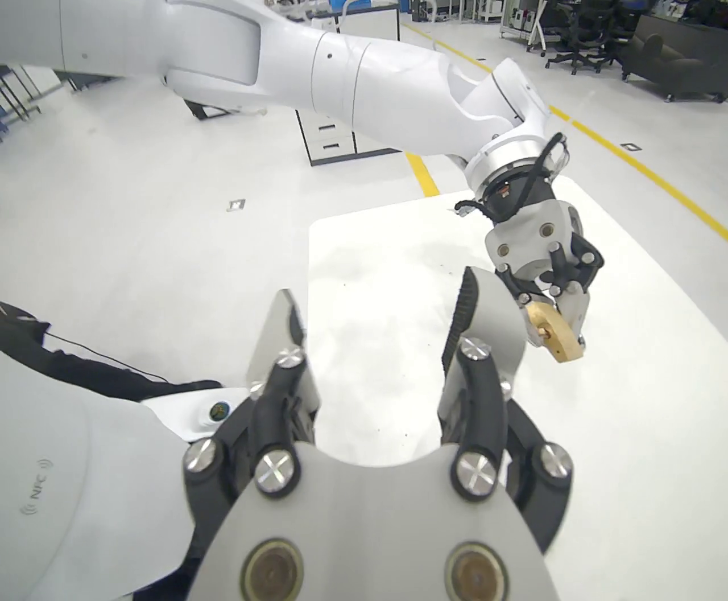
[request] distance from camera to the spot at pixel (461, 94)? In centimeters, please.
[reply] 26.6 centimeters
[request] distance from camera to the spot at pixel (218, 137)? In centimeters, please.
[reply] 298.3 centimeters
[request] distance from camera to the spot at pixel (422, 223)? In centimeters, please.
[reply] 56.1 centimeters
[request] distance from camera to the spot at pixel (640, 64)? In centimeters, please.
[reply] 266.9 centimeters
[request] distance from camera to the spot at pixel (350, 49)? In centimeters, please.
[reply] 23.5 centimeters
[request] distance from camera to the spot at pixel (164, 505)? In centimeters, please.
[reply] 29.2 centimeters
